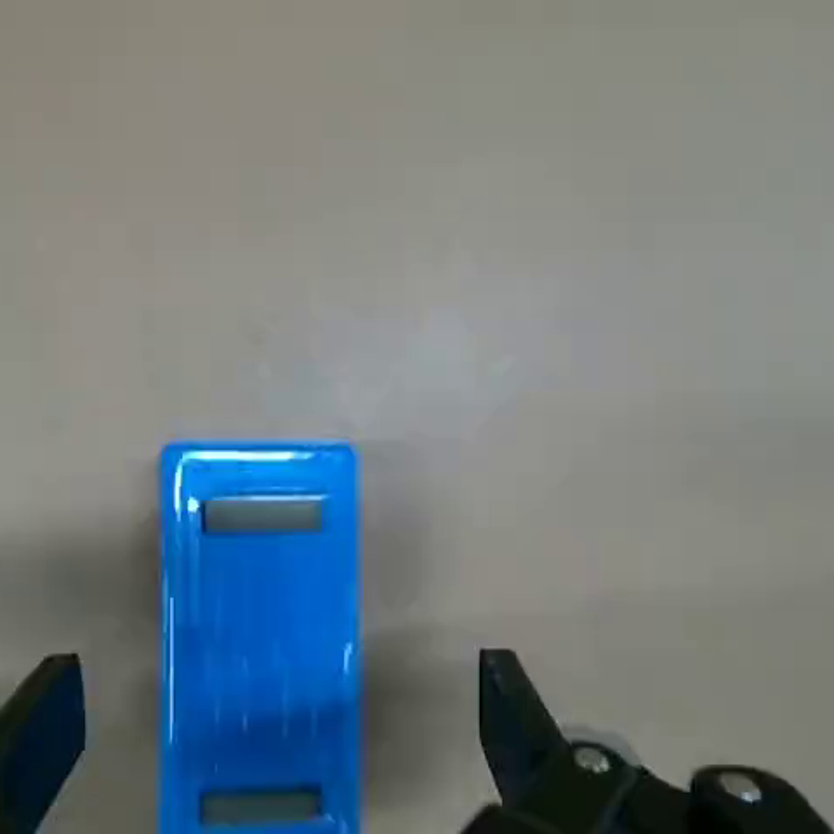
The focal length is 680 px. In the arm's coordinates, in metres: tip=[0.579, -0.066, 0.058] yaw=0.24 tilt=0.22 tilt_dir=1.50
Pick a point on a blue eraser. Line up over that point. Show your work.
Blue eraser: pixel (261, 645)
Spot straight below the gripper: (286, 642)
Offset right in the picture ≈ -0.007 m
Offset up in the picture ≈ -0.001 m
Picture right, in the arm's axes = (cos(yaw), sin(yaw)) = (cos(0.24), sin(0.24)) = (0.971, 0.238)
Picture up, in the arm's axes = (-sin(yaw), cos(yaw)) = (-0.238, 0.971)
Move = offset right * picture right + offset up * picture up = -0.007 * (0.971, 0.238) + (-0.001) * (-0.238, 0.971) = (-0.007, -0.003) m
Goal = tip + move = (0.579, -0.066) + (-0.007, -0.003) = (0.572, -0.069) m
Distance to move = sqrt((-0.007)^2 + (-0.003)^2) = 0.008 m
Lined up before the move (within 0.02 m)? 0.008 < 0.02, so yes
